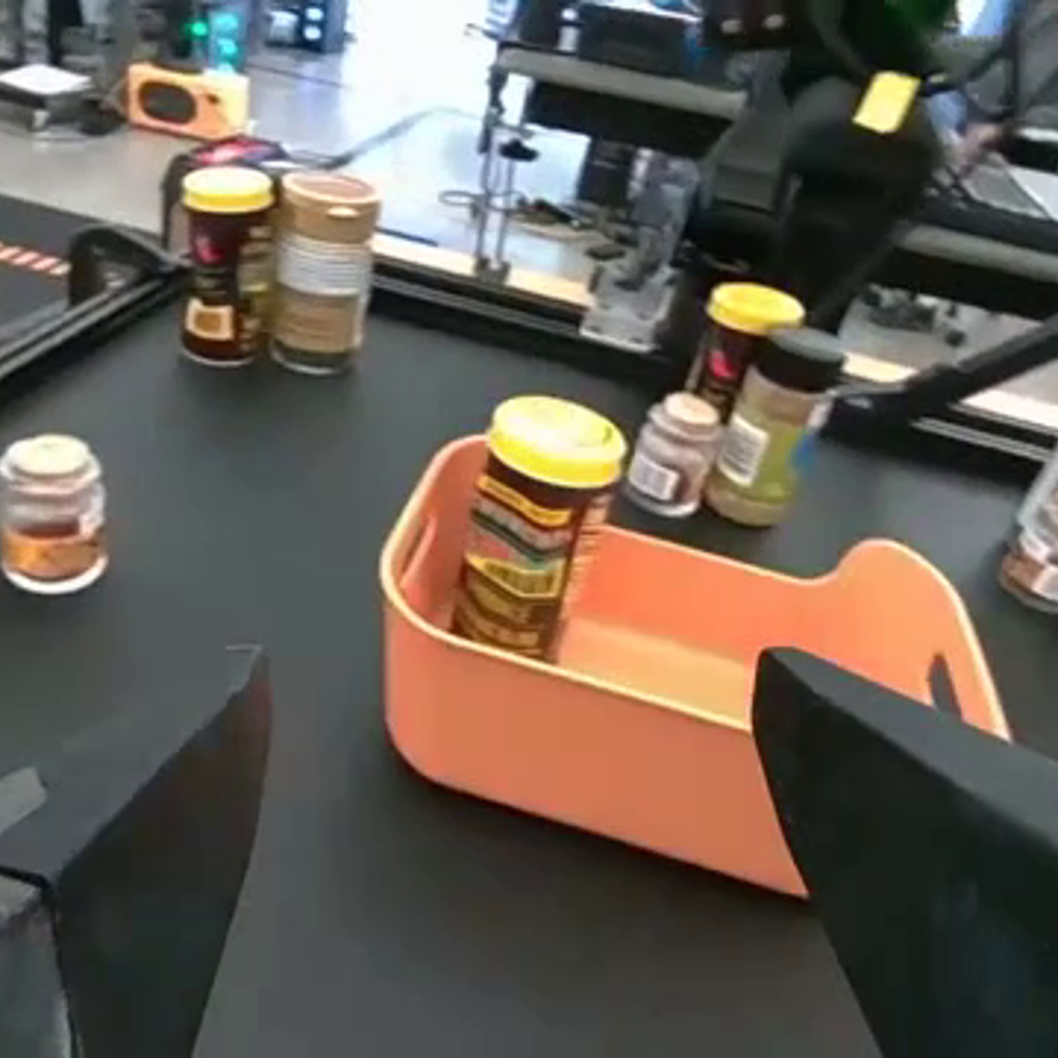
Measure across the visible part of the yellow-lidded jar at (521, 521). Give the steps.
Actual size ≈ 4.7 cm
Endpoints: (472, 510), (595, 540)
Apparent size = √((595 − 472)² + (540 − 510)²) = 127 px
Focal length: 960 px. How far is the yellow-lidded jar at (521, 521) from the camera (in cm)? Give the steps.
Distance from the camera = focal length × actual size / apparent size = 960 × 4.7 / 127 = 35.5 cm
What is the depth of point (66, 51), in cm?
435.4
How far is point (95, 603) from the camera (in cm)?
39.7
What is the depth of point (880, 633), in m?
0.38
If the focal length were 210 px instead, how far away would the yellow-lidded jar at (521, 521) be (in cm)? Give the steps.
Distance from the camera = focal length × actual size / apparent size = 210 × 4.7 / 127 = 7.8 cm
